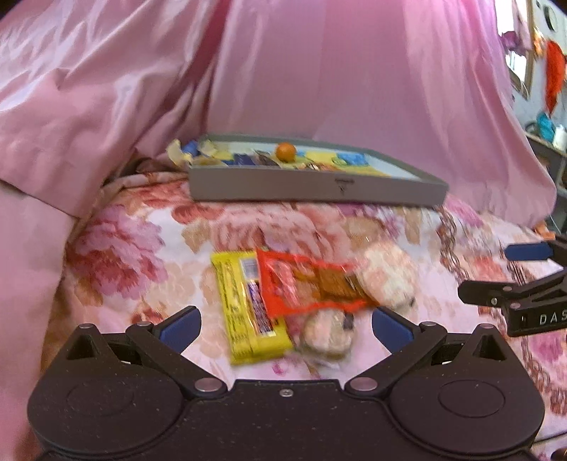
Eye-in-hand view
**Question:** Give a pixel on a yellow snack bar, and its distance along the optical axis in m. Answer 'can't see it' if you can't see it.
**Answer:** (245, 304), 0.220 m

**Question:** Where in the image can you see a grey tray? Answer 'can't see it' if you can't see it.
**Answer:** (312, 184)

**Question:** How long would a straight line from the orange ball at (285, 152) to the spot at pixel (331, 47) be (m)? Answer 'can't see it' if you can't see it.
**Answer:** 0.254 m

